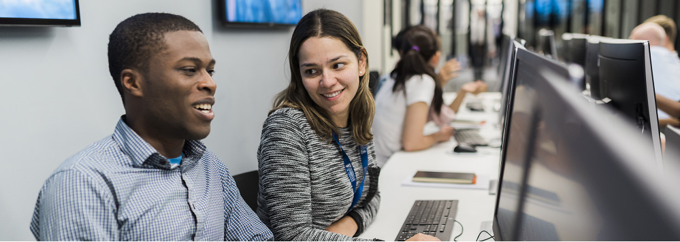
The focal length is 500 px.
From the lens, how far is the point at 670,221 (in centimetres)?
32

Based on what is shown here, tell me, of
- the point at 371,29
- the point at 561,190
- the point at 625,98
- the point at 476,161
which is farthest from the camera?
the point at 371,29

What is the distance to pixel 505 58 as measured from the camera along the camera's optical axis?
3.04 m

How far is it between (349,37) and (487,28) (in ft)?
24.9

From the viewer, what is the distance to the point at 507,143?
3.15 feet

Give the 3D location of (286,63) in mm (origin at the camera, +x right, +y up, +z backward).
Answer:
(-164, 175, -1529)

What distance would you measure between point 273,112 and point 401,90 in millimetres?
1242

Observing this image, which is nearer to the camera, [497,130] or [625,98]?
[625,98]

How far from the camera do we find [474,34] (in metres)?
8.55

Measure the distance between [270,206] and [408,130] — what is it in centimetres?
131

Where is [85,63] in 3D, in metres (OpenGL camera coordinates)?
(-0.81, 0.18, -1.59)

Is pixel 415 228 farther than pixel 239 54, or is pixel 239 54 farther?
pixel 239 54

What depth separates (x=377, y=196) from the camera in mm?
1603

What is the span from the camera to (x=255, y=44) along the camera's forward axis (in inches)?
105

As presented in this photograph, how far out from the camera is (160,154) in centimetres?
87

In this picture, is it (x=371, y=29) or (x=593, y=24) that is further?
(x=593, y=24)

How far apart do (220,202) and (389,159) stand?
1.43 meters

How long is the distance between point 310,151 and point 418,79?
1.30 m

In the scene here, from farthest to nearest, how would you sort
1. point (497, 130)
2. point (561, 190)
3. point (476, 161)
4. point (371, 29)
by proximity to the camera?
point (371, 29) → point (497, 130) → point (476, 161) → point (561, 190)

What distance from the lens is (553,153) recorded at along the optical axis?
593mm

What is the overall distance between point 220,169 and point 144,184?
0.29 meters

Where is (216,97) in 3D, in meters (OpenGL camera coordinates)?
(-0.56, 0.11, -2.29)

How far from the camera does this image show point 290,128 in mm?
1300
